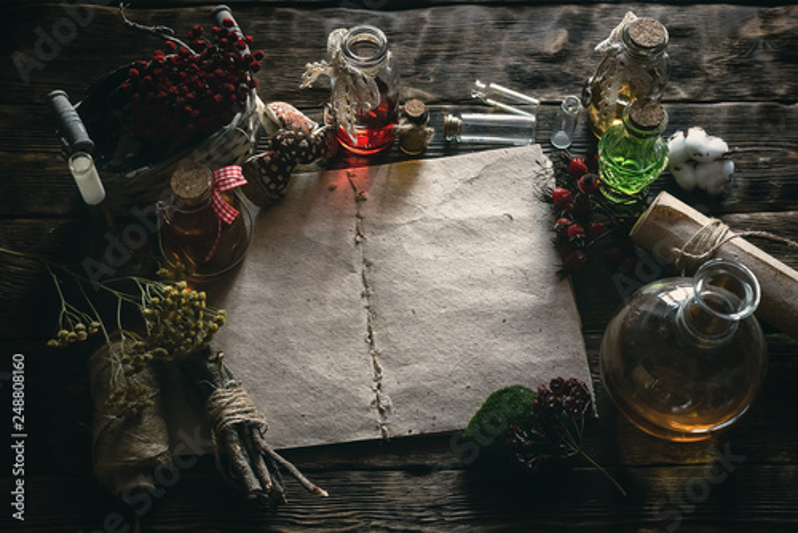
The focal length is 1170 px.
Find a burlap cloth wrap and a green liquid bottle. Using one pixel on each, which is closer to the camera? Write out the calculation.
Burlap cloth wrap: pixel (122, 434), depth ≈ 92.5 cm
Green liquid bottle: pixel (632, 152), depth ≈ 102.1 cm
Comparison: 92.5 < 102.1
Closer to the camera: burlap cloth wrap
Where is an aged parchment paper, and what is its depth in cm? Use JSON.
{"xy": [399, 299], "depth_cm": 102.3}
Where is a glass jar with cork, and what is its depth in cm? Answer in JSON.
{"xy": [628, 72], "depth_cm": 102.1}
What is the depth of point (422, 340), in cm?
100.7
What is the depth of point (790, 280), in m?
0.970
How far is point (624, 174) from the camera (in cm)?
102.9
